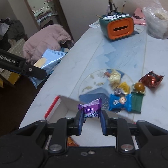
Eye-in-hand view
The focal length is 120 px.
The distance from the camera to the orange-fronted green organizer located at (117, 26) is 65.7 centimetres.
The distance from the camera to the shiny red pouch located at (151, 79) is 42.6 centimetres.
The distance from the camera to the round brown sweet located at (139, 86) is 45.1 centimetres.
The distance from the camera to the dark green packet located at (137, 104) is 42.7 centimetres.
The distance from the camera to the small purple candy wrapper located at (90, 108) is 14.4 centimetres.
